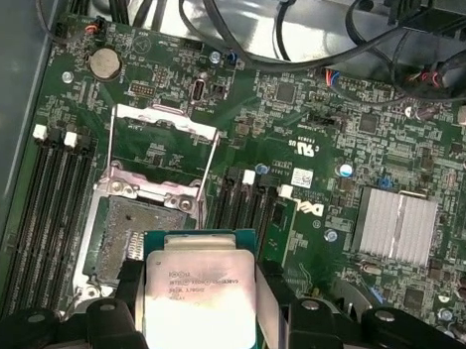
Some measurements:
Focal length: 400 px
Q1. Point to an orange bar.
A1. I can't answer that: there isn't an orange bar in the photo.

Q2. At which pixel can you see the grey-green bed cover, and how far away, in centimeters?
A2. This photo doesn't show any grey-green bed cover.

Q3. Give the pixel coordinates of the finned heatsink.
A3. (396, 223)

